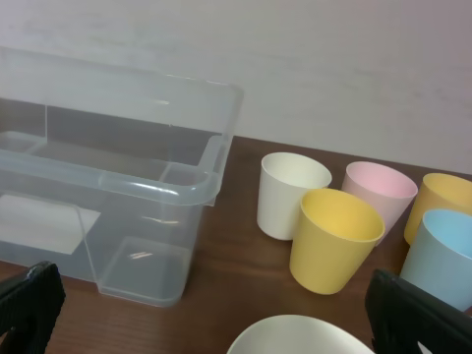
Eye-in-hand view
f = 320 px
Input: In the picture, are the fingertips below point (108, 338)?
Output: No.
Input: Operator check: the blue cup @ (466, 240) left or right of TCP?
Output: Right.
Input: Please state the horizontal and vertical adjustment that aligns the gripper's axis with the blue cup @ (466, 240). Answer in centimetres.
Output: Right 25.0 cm, down 11.5 cm.
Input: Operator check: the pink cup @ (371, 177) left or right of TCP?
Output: Right.
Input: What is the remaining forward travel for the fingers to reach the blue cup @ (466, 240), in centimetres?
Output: About 18.5 cm.
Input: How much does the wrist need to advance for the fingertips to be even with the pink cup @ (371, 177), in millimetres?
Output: About 280 mm.
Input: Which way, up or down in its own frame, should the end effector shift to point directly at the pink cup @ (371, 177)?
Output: Down.
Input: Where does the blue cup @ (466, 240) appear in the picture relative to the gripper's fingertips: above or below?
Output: Above.
